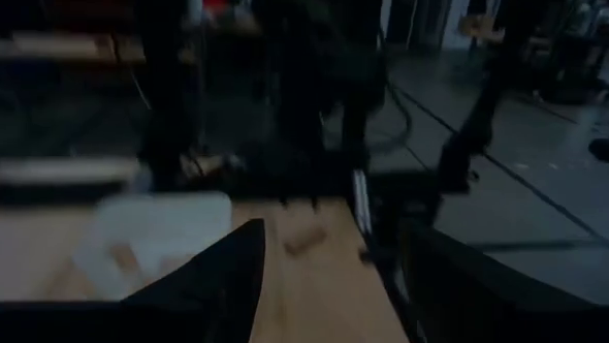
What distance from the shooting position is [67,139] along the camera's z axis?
271.4 cm

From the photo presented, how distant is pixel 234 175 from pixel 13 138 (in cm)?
294.8

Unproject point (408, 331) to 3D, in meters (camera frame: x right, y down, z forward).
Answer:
(0.134, 0.207, 0.427)

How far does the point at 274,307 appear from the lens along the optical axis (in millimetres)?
450

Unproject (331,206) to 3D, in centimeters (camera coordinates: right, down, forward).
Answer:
(5.5, 7.0, 67.5)

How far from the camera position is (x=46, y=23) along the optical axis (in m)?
3.161

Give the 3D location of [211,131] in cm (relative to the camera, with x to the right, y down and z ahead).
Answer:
(-77.7, -32.9, 278.5)

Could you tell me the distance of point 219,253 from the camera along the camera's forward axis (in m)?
0.079

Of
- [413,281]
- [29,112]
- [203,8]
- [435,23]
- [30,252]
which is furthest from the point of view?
[435,23]

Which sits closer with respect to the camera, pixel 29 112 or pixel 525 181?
pixel 525 181

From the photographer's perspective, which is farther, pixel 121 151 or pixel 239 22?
pixel 121 151

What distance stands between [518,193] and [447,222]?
0.763 metres

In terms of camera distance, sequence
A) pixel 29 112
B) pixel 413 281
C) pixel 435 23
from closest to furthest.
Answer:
pixel 413 281 < pixel 29 112 < pixel 435 23

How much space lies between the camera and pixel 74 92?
3.715 metres

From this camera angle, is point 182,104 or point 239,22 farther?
point 239,22

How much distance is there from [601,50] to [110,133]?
16.474 feet

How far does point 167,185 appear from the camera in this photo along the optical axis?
0.644 metres

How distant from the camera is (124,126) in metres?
2.999

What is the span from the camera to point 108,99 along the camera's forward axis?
11.811 feet

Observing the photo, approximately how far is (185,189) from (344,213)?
31.9 centimetres

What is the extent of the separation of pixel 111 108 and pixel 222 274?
3872mm

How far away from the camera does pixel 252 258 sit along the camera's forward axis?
3.43 inches

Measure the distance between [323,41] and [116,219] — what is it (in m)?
0.392
